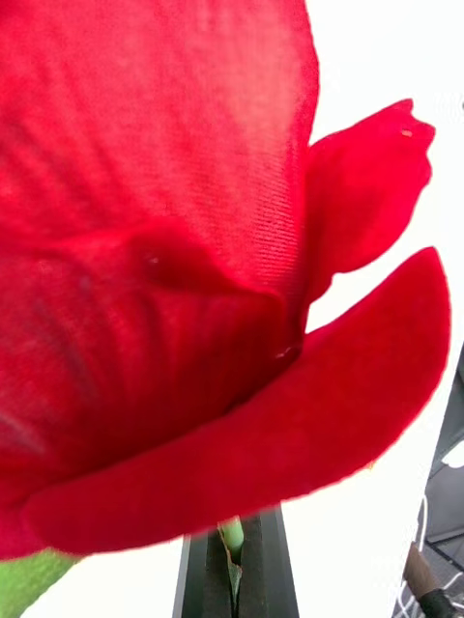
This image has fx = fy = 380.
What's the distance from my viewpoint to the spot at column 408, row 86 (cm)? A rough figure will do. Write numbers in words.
twenty-eight centimetres
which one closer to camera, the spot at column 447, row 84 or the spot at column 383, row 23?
the spot at column 383, row 23
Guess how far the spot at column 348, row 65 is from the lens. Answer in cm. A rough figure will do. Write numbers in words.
twenty-five centimetres
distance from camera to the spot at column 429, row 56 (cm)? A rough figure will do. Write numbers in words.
twenty-eight centimetres
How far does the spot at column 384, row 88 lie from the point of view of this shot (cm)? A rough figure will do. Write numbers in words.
twenty-seven centimetres
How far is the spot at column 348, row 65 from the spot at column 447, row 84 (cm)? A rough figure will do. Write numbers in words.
eleven centimetres
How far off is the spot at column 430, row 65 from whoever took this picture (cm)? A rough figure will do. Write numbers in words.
twenty-nine centimetres
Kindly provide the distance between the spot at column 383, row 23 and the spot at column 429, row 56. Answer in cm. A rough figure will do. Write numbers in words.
six centimetres
